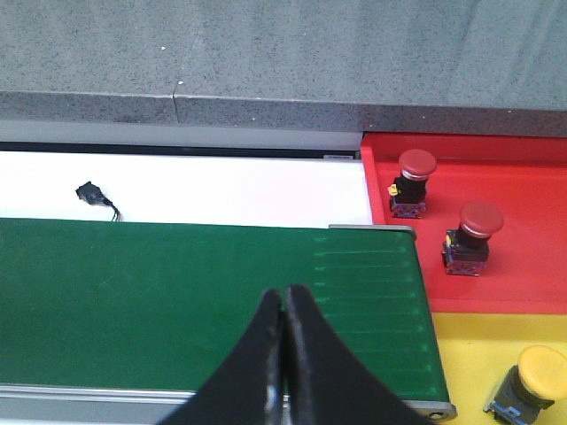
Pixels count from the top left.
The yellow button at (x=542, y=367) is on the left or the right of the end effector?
right

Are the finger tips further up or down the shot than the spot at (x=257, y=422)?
up

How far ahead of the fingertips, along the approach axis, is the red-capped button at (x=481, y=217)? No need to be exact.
26 cm

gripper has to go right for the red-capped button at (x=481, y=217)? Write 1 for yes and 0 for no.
1

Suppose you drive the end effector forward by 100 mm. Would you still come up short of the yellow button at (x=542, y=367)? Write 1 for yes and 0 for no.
1

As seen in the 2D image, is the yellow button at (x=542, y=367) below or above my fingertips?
below

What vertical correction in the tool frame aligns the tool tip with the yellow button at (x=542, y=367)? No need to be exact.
down 14 cm

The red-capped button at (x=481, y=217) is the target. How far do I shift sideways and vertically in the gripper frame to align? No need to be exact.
right 18 cm, then down 8 cm

